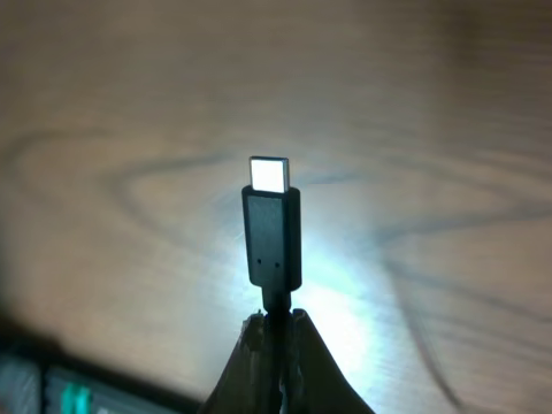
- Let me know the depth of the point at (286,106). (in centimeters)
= 23.7
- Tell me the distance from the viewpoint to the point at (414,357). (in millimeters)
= 247
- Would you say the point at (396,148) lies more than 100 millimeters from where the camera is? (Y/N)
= Y
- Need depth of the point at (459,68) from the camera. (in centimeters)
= 20.8
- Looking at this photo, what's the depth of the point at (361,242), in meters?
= 0.241
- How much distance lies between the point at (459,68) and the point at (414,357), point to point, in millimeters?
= 180
